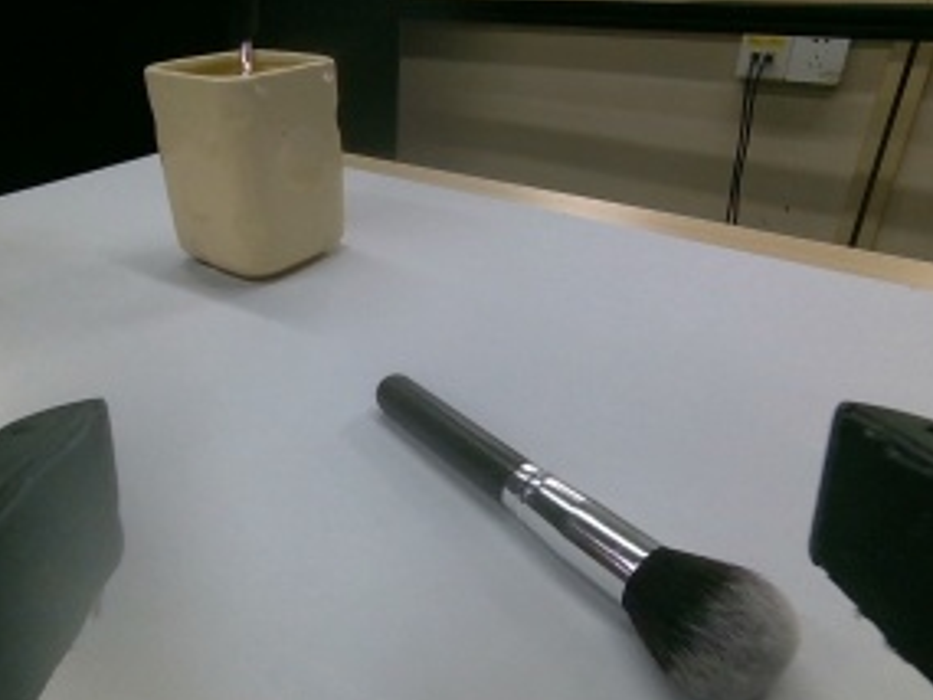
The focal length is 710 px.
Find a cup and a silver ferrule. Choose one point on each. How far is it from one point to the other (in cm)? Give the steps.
Cup: pixel (247, 135), depth ≈ 35.4 cm
Silver ferrule: pixel (600, 544), depth ≈ 19.9 cm
Gap in the image plane ≈ 21.3 cm
Depth gap = 35.4 − 19.9 = 15.5 cm
Distance = √(gap in the image plane² + depth gap²) = √(21.3² + 15.5²) = 26.3 cm
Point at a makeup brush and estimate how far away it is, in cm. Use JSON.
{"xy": [708, 613], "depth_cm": 16.8}
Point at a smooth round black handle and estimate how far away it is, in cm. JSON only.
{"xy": [450, 433], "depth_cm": 24.9}
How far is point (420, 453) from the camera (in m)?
0.263
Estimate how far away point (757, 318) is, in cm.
34.0
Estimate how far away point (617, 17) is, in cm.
130.2
